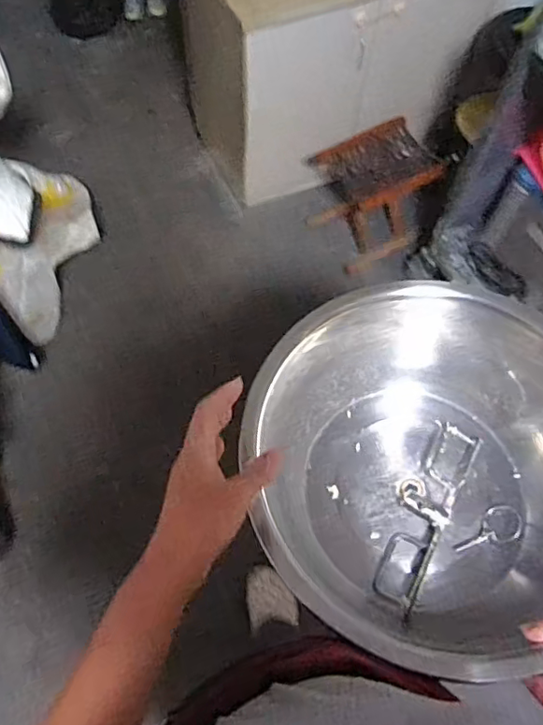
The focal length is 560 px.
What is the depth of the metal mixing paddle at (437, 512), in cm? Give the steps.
Endpoints: (456, 426), (383, 599)
Real span ≈ 22.9 cm
Span in the image = √((456 − 383)² + (599 − 426)²) = 188 px
Distance = focal length × real span ÷ span in the image = 560 × 22.9 ÷ 188 = 68.2 cm
